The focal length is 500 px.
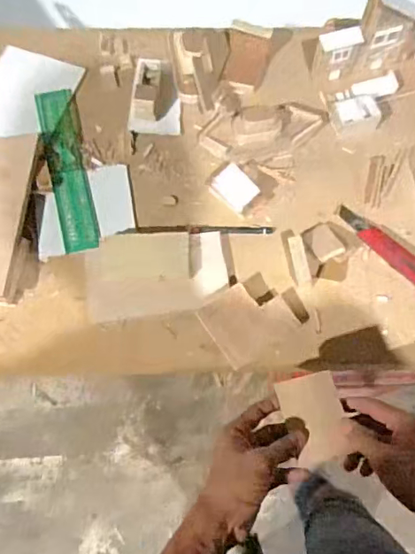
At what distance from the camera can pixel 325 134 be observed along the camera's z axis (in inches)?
28.26

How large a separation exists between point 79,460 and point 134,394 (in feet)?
0.732

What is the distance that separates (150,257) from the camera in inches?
25.33

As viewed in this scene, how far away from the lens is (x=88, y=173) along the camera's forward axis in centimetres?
69.3

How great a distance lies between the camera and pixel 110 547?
123.4 cm

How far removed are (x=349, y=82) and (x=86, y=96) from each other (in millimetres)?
380

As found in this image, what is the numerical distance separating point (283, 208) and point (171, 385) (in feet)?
2.647

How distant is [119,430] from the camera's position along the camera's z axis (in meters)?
1.332

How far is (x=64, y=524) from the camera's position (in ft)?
4.166

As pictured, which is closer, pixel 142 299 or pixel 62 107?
pixel 142 299

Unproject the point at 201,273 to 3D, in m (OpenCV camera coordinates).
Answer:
(-0.008, -0.005, 0.642)

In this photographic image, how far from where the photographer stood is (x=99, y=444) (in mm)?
1322

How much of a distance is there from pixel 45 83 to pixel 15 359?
391 millimetres

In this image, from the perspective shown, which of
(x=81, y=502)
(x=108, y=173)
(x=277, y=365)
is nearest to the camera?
(x=277, y=365)

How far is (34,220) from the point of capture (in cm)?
66.2

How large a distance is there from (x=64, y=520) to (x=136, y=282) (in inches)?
36.68

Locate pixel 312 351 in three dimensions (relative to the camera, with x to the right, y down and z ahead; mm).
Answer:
(134, 95, 627)

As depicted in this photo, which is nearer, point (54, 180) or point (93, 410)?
point (54, 180)

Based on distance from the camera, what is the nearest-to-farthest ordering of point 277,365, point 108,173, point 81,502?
point 277,365 → point 108,173 → point 81,502

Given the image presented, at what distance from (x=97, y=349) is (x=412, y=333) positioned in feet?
1.316

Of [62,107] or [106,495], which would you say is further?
[106,495]

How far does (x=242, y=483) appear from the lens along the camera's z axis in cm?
43.3

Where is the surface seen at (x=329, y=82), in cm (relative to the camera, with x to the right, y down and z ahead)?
(18.0, -28.4, 74.3)
